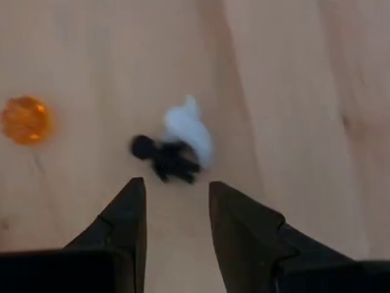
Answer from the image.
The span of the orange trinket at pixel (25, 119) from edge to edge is 2.4 centimeters.
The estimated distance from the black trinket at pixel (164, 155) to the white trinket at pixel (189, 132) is 1.8 centimeters.
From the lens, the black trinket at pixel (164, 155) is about 15.1 centimeters away.
